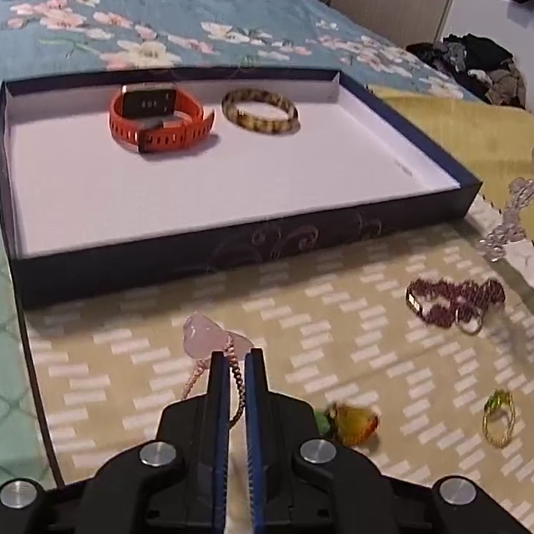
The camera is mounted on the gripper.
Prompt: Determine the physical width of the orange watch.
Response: approximately 71 millimeters

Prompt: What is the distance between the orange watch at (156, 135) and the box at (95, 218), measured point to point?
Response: approximately 75 millimeters

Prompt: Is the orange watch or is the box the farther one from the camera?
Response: the orange watch

